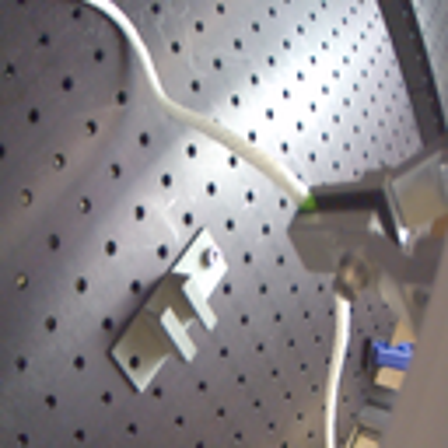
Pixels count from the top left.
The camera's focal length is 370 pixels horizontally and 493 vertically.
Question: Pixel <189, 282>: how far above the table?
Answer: 28 mm

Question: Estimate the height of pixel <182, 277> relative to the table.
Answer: 19 mm

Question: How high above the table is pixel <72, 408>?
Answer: 0 mm

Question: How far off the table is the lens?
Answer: 215 mm

